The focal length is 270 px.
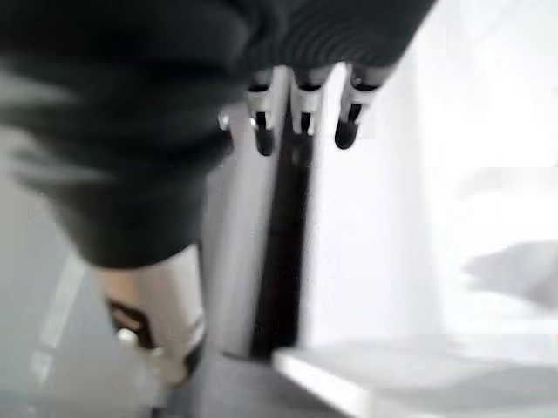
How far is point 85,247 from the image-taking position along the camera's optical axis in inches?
3.39

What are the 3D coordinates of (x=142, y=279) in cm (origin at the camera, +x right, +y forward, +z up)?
(-4.2, 9.4, -1.9)

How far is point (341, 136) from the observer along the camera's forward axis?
0.174m

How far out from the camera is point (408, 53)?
37.5cm

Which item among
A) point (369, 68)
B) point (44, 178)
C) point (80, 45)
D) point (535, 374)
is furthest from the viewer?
point (535, 374)

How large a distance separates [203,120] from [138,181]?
2.2cm

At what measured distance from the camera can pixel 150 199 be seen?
0.075 m

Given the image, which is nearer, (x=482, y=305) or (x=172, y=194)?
(x=172, y=194)

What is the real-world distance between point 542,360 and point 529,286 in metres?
0.050

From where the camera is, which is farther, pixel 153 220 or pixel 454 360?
pixel 454 360

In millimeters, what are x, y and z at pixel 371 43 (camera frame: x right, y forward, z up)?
(29, 75, 49)

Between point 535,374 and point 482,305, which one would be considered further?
point 482,305

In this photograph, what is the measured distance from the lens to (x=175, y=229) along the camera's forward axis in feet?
0.286

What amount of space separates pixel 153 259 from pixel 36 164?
4.1 centimetres

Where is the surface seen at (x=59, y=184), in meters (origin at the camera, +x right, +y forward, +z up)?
(-0.050, 0.067, 0.009)

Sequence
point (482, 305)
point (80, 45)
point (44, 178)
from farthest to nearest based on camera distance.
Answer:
point (482, 305), point (44, 178), point (80, 45)

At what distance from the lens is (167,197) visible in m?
0.077

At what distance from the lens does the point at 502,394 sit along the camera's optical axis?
10.9 centimetres

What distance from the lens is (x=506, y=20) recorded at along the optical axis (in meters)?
0.272

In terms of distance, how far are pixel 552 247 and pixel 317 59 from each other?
233mm

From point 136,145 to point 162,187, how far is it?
0.014m

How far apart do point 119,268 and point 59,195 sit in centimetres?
3.0

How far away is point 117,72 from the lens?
5.0 cm
